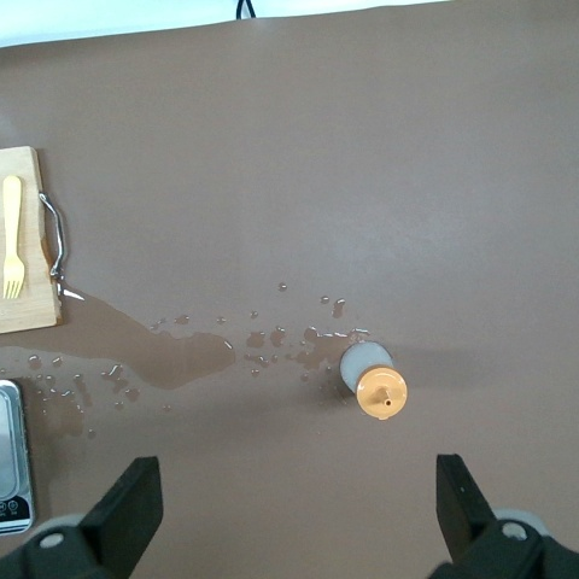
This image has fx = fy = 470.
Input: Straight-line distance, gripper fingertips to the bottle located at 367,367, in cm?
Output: 38.0 cm.
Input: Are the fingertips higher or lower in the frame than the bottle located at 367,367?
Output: Lower.
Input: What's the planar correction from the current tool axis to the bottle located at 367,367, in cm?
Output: Right by 5.6 cm, down by 7.1 cm.
